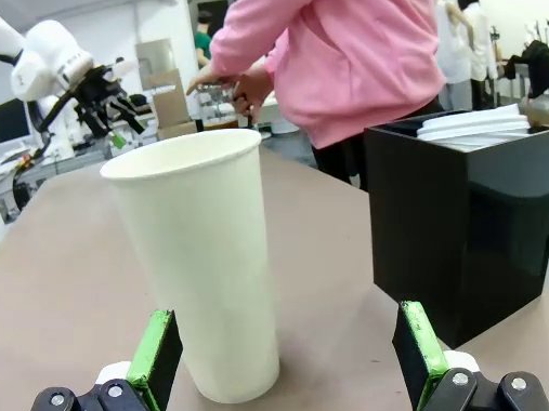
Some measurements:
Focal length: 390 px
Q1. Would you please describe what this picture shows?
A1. A plain white cup and a black box holding white items stand on a brownish table in front of a gripper, with a person in a pink top and a white robot arm in the cluttered room behind.

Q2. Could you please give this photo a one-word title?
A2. Cup

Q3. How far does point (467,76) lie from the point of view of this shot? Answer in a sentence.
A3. That's 294.3 cm.

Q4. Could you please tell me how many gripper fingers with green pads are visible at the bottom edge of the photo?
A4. Two gripper fingers

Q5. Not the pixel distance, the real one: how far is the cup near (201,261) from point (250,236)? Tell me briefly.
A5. roughly 3.0 cm

